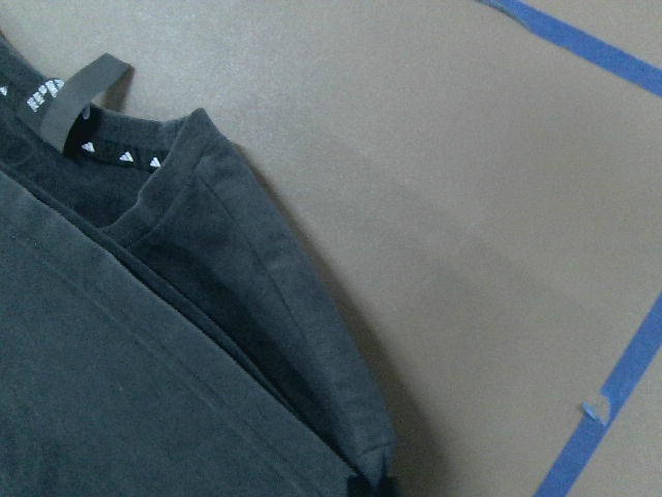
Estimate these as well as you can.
<question>Where along the depth axis is pixel (449, 281), counting from the camera, in inches?</question>
<answer>8.0</answer>
<question>Let me check the distance from pixel (638, 35) to pixel (493, 401). In inches, please.</question>
<answer>6.4</answer>
<question>What's the distance to pixel (106, 360) from the camera position, in inches?</question>
<answer>8.7</answer>
